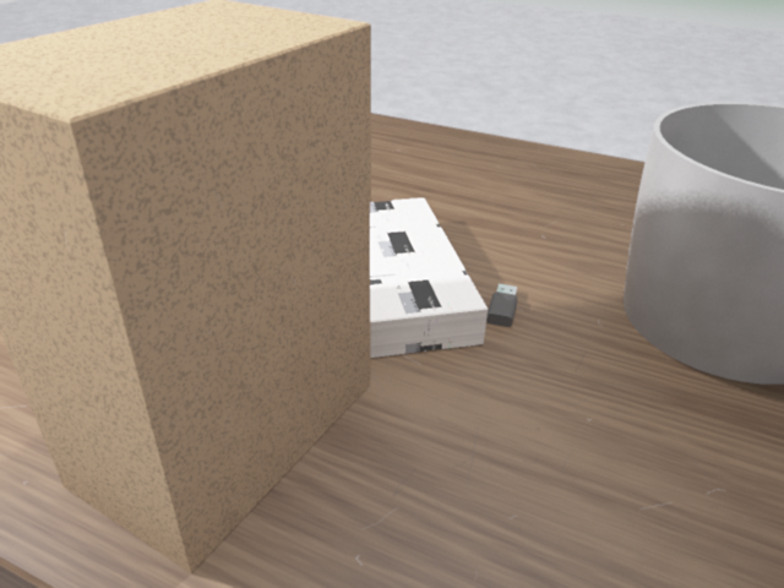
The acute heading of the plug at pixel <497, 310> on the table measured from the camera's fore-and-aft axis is 16 deg.
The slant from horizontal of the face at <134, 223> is 90 deg.
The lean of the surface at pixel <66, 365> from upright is 0 deg.
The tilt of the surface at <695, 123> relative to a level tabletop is 89 deg.
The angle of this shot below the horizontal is 34 deg.
